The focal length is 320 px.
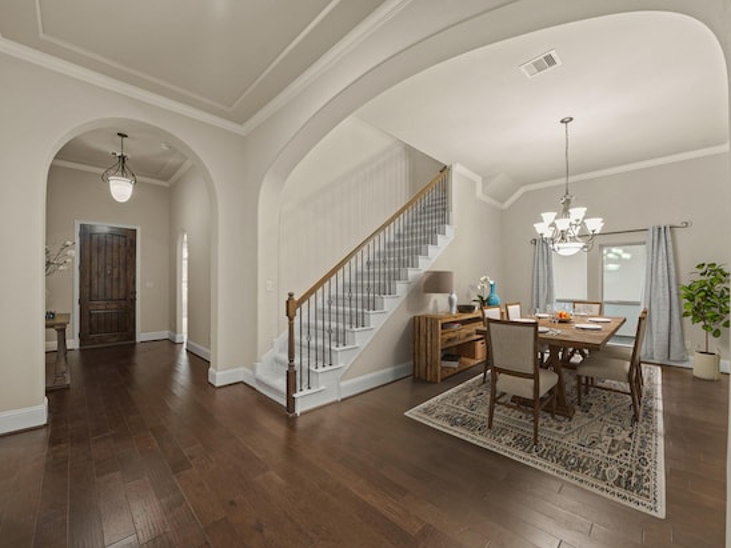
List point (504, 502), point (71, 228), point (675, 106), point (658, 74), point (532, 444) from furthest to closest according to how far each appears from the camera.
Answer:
point (71, 228) → point (675, 106) → point (658, 74) → point (532, 444) → point (504, 502)

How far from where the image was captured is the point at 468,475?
7.04ft

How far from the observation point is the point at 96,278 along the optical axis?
5.96m

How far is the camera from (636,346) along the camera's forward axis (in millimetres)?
3009

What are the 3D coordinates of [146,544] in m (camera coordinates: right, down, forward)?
(-1.07, 1.32, 1.56)

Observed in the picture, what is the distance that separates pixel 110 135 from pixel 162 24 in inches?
118

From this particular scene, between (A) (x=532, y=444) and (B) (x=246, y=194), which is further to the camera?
(B) (x=246, y=194)

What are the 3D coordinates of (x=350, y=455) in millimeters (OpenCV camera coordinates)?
(-115, 1340, 2375)

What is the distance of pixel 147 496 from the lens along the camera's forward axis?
1909 mm

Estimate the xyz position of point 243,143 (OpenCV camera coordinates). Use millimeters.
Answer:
(-1579, -1686, 4143)

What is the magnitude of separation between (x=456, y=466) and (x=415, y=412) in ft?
2.88

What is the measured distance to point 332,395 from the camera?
339cm

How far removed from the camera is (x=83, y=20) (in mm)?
2430

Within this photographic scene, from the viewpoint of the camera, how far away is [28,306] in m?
2.73

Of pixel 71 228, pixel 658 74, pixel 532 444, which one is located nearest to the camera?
pixel 532 444

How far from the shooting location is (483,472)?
7.14 ft

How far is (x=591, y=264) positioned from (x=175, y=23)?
6.84 metres

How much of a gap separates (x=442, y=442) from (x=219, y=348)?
2.74 meters

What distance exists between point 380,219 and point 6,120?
446 centimetres

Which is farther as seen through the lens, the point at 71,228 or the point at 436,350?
the point at 71,228

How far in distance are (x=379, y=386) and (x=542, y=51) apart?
146 inches

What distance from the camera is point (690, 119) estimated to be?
13.0ft

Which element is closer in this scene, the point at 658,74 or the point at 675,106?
the point at 658,74
